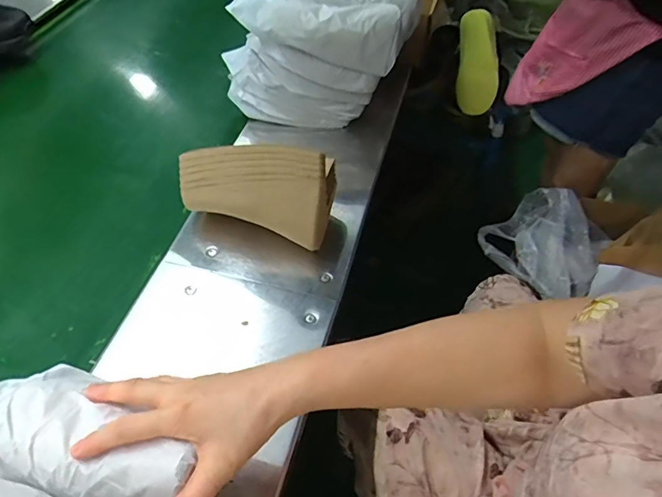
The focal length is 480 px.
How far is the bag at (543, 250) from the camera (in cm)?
102.6
